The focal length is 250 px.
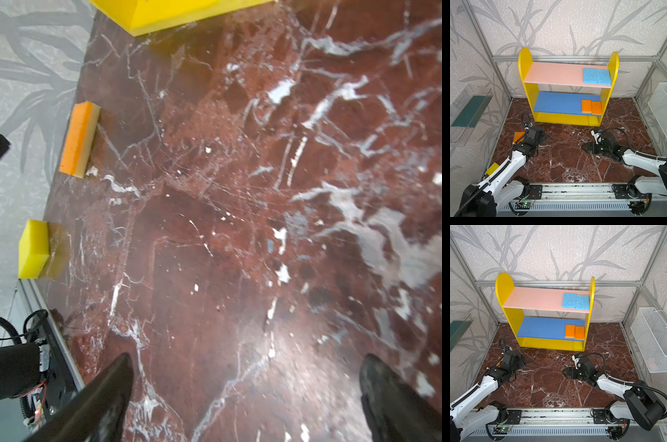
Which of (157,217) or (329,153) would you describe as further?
(157,217)

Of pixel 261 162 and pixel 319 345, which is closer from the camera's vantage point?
pixel 319 345

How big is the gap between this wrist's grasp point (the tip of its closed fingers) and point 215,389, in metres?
0.108

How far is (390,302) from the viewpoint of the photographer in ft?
0.374

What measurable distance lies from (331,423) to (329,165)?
0.435 feet

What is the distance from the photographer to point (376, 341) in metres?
0.115

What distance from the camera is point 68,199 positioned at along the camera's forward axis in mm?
482

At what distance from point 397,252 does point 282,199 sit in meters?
0.073

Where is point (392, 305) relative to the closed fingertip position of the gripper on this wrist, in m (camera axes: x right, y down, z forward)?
(0.076, -0.012, 0.020)

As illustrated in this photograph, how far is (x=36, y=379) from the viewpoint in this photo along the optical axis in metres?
0.372

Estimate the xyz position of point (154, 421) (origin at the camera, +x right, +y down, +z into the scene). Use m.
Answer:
(-0.056, 0.163, 0.221)

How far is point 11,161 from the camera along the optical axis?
1.901ft

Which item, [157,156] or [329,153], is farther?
[157,156]

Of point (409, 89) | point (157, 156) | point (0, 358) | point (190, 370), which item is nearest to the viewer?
point (409, 89)

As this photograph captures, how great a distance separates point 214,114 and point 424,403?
225 mm

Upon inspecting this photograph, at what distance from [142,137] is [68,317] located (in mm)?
272

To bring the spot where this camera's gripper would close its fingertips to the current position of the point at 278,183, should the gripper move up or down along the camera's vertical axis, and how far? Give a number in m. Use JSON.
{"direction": "up", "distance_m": 0.076}

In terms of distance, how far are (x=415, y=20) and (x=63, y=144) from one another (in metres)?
0.653

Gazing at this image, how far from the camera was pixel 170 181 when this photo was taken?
0.263m

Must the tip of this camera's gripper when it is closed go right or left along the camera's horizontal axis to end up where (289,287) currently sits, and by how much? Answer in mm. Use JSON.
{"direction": "right", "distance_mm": 36}

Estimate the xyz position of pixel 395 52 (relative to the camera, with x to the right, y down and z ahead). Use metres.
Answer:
(0.097, -0.087, 0.130)

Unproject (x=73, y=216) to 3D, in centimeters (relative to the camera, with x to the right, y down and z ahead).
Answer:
(-24.5, -0.6, 44.7)

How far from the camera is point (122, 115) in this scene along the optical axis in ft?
1.218

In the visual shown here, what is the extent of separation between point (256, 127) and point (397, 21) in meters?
0.101

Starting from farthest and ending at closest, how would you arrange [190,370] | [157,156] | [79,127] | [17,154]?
[17,154] → [79,127] → [157,156] → [190,370]

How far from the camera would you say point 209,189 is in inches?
8.63

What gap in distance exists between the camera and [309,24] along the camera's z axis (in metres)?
0.173
